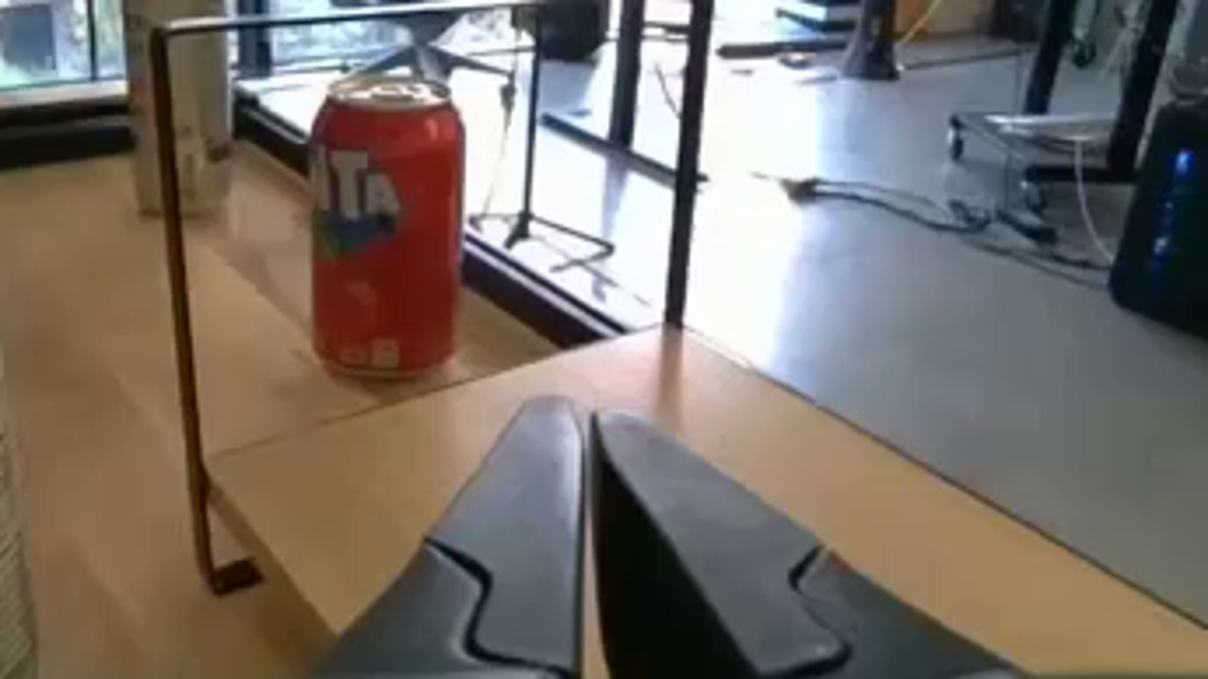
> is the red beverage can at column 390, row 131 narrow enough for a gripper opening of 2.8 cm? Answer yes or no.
No.
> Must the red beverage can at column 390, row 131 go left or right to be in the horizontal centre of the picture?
Right.
